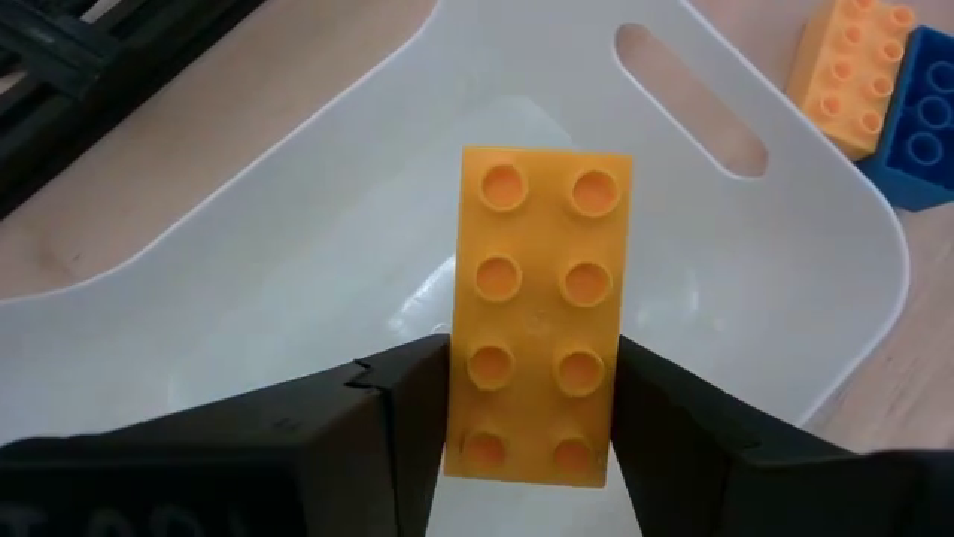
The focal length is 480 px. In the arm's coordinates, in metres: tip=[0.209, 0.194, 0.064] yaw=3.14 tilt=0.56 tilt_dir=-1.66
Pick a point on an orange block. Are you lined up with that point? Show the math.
Orange block: pixel (538, 316)
Spot straight below the gripper: (526, 357)
Error right in the image: about 0.000 m
Error up in the image: about 0.008 m
Image right, in the arm's axes = (cos(yaw), sin(yaw)) = (cos(3.14), sin(3.14)) = (-1.000, 0.002)
Image up, in the arm's axes = (-sin(yaw), cos(yaw)) = (-0.002, -1.000)
Move = error right * image right + error up * image up = 0.000 * (-1.000, 0.002) + 0.008 * (-0.002, -1.000) = (0.000, -0.008) m
New position = tip + move = (0.209, 0.194) + (0.000, -0.008) = (0.209, 0.186) m
Length of the move = sqrt(0.000^2 + (-0.008)^2) = 0.008 m
Lined up (within 0.02 m)? 0.008 < 0.02, so yes
